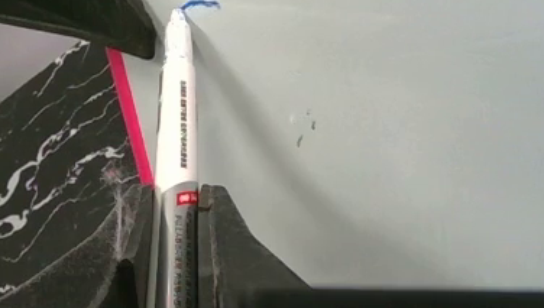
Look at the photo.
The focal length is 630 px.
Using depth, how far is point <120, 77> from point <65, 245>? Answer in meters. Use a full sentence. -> Point <120, 77> and point <65, 245> sit about 0.298 m from each other.
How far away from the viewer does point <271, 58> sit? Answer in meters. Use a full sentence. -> In this image, the depth of point <271, 58> is roughly 0.182 m.
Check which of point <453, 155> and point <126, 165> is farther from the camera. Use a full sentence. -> Between point <126, 165> and point <453, 155>, the one that lies farther from the camera is point <126, 165>.
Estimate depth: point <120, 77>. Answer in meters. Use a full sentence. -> The depth at point <120, 77> is 0.219 m.
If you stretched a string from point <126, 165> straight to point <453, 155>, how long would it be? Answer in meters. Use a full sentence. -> The real-world distance between point <126, 165> and point <453, 155> is approximately 0.373 m.
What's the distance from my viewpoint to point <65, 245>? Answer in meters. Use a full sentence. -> The estimated depth of point <65, 245> from the camera is 0.479 m.
